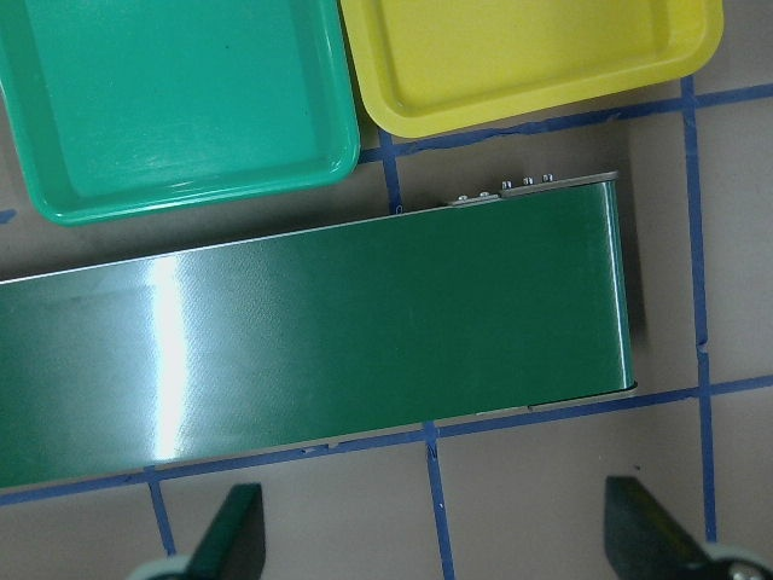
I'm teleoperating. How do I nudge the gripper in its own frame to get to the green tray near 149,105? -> 19.7 cm left, 16.8 cm up, 29.0 cm forward
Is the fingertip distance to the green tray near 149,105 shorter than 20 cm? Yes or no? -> No
